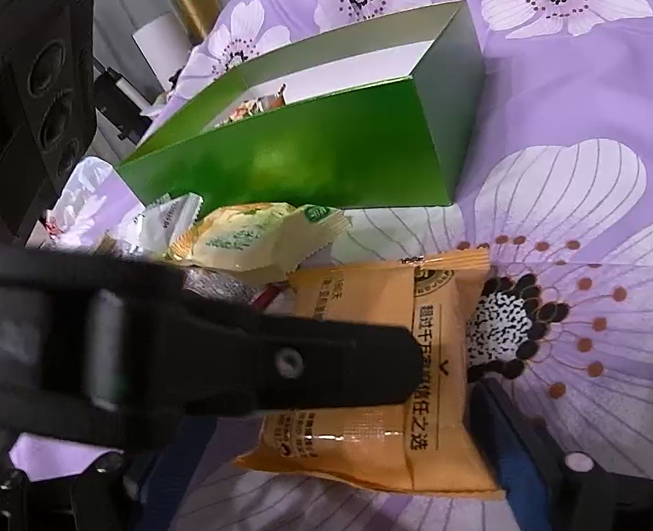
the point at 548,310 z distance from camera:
0.121 m
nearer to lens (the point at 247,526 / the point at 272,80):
the point at 247,526
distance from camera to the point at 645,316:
0.100 m
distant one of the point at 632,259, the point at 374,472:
the point at 632,259
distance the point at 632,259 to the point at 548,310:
0.046 m
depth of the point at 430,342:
0.101 m
